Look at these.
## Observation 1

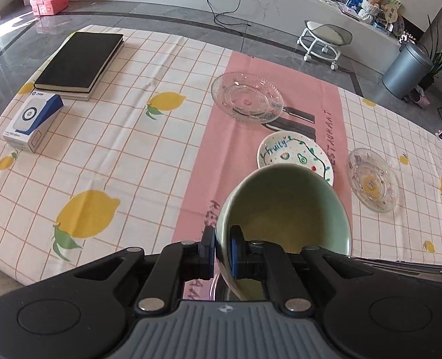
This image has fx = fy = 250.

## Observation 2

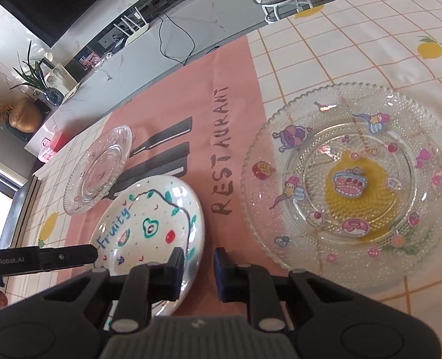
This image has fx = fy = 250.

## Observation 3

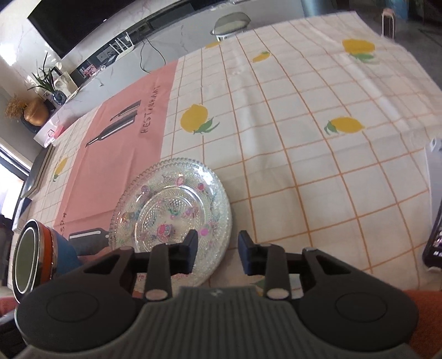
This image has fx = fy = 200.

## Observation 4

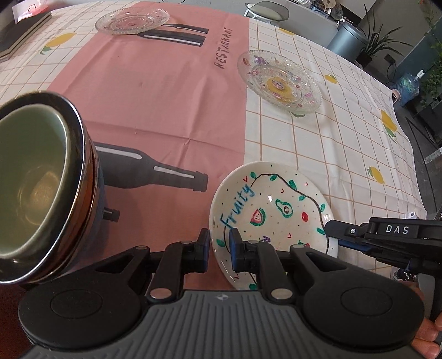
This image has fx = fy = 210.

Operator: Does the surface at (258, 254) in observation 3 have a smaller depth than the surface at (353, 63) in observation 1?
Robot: Yes
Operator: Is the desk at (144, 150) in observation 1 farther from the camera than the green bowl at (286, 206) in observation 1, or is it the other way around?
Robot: The desk
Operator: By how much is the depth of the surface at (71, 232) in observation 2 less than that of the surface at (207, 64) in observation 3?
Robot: 0.097 meters
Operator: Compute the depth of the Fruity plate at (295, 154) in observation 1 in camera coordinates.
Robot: ~0.432 meters
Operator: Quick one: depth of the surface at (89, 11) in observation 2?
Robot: ~1.267 meters
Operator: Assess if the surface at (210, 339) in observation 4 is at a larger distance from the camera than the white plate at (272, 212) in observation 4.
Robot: No
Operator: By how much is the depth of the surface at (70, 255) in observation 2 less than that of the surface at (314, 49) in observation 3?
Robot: 0.104 meters
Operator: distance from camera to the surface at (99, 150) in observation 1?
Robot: ~0.374 meters
